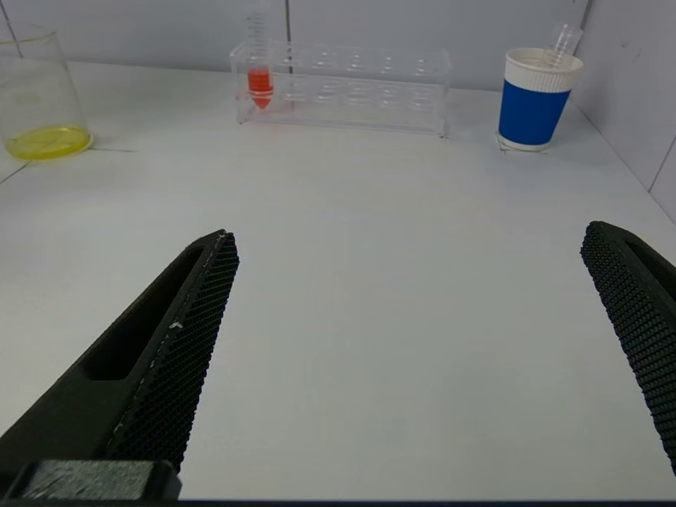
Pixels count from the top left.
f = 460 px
Input: whether the spot at x=270, y=331 is farther from the viewer than the spot at x=620, y=51
Return a boolean.
Output: false
Input: how far is the spot at x=270, y=331 from the spot at x=149, y=57 in real life
I need it in cm. Don't use digits.
Output: fifty-seven centimetres
Input: Check whether the distance from the camera to the spot at x=149, y=57 is below 170 centimetres. Return a boolean.
Output: true
Input: Where along the depth axis is the spot at x=401, y=348, counting from the camera? I need it in cm. Don't use digits.
Output: twenty-seven centimetres
Input: please estimate depth for the spot at x=236, y=320
I need it in cm. Don't use digits.
Output: twenty-nine centimetres
Input: Which one's nearer, the spot at x=319, y=460 or the spot at x=154, y=198?
Output: the spot at x=319, y=460
Input: What's the straight distance from the spot at x=319, y=460 over to the spot at x=154, y=198? I need it in cm. Don't use digits.
Output: twenty-eight centimetres
Input: Between the spot at x=401, y=348 and the spot at x=236, y=320, how far is it? I need it in cm. Don't use digits.
Output: ten centimetres
